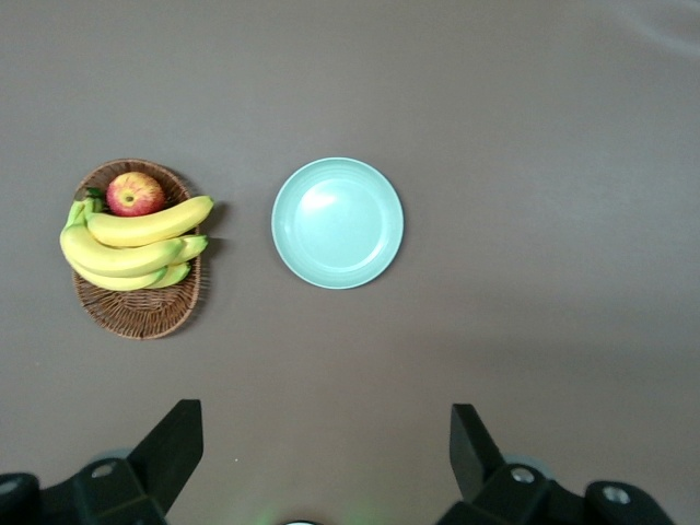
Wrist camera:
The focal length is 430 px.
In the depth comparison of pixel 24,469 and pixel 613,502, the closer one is pixel 613,502.
